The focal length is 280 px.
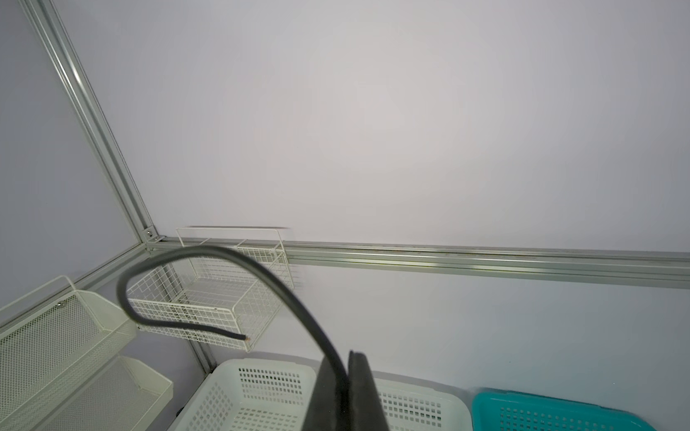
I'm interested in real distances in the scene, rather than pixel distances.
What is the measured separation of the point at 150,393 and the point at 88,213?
1.278ft

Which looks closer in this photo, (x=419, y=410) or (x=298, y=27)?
(x=298, y=27)

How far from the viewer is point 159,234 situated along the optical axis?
26.28 inches

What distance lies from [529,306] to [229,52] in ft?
1.934

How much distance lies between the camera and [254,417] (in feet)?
2.180

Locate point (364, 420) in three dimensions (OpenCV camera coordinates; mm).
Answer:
(5, 45, 66)

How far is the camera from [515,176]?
0.369 meters

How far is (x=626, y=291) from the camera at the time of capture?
385 millimetres

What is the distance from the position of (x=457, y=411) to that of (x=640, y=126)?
19.39 inches

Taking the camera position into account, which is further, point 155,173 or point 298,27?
point 155,173

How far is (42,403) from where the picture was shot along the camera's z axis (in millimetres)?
395

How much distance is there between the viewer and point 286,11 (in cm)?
37.1

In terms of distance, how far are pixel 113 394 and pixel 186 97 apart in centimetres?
58.7

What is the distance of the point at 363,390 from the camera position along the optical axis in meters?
0.076

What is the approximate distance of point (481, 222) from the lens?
0.409 m

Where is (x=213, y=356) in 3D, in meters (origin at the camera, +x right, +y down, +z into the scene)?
(-0.389, 0.390, 0.831)

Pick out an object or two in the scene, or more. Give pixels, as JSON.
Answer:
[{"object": "black cable", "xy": [250, 265]}]

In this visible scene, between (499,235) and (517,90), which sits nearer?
(517,90)
